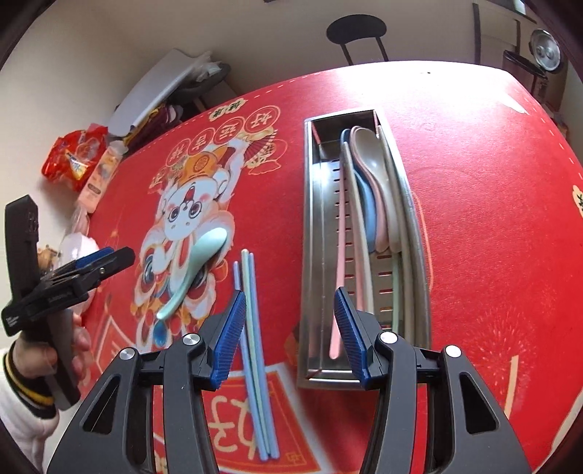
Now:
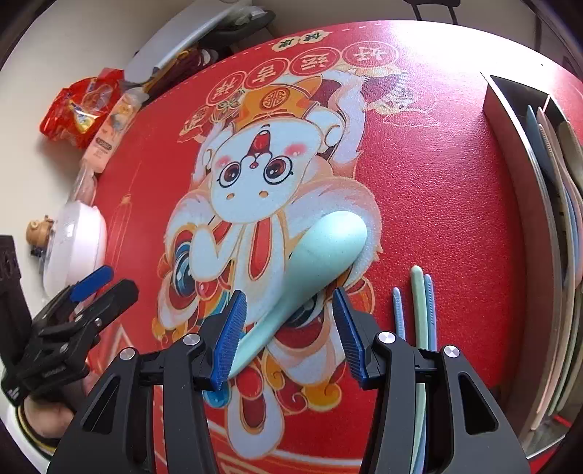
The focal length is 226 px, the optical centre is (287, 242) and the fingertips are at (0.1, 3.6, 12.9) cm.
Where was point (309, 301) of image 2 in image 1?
[201, 274]
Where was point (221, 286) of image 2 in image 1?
[166, 274]
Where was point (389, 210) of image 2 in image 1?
[240, 224]
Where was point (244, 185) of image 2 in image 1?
[180, 219]
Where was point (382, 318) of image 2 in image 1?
[230, 278]
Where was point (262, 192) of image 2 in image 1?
[187, 223]
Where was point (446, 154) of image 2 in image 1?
[277, 185]
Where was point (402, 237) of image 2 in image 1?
[243, 236]
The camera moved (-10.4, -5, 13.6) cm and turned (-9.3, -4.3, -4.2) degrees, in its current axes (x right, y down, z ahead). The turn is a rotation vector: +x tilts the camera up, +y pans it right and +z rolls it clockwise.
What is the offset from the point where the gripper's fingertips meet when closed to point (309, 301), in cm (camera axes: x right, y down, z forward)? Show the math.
In image 1: (201, 274)
Lens distortion: too large to triangulate
Estimated depth ≈ 14.3 cm
Right of the camera ≈ 1.4 cm
Down from the camera ≈ 3.9 cm
Offset = (right, down, depth) − fingertips = (1.4, 3.9, 14.3) − (0.1, 3.6, 12.9) = (1.3, 0.3, 1.4) cm
Is that point where the fingertips would close? maybe
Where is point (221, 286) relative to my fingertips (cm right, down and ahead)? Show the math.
In image 1: (166, 274)
Lens distortion: noticeable, but triangulation still works here
Without the rotation = (166, 274) rotated by (9.3, 4.3, 4.2) degrees = (187, 229)
Disparity in y = 229 − 286 = -57 px
Pixels from centre = 229 − 242 = -13 px
Depth = (focal length × move down − pixels from centre × move ahead) / disparity = (226 × (-5) − (-13) × 13.6) / (-57) = (-1130 − (-176.8)) / (-57) = -953.2 / (-57) = 16.7 cm
Right of the camera ≈ -5.1 cm
Down from the camera ≈ 3.4 cm
Offset = (right, down, depth) − fingertips = (-5.1, 3.4, 16.7) − (0.1, 3.6, 12.9) = (-5.2, -0.2, 3.8) cm
Is that point where the fingertips would close? no
